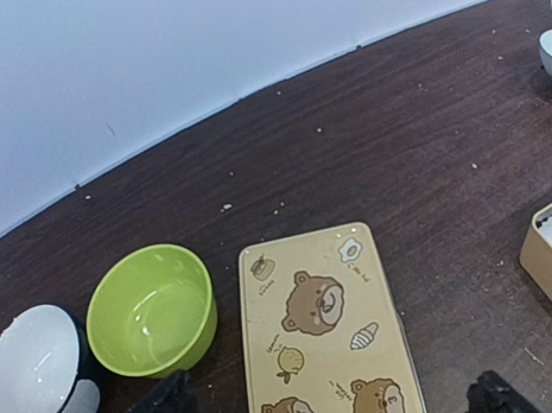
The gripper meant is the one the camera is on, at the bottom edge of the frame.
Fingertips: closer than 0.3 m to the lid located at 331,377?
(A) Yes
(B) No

(A)

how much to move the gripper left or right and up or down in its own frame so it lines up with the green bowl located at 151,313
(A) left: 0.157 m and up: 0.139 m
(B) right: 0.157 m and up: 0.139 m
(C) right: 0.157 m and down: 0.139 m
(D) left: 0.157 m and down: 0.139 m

(D)

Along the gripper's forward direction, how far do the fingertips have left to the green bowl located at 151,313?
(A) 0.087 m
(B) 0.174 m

(B)

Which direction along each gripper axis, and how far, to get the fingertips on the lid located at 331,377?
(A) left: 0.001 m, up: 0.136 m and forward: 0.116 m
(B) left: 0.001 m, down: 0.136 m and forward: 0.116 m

(B)

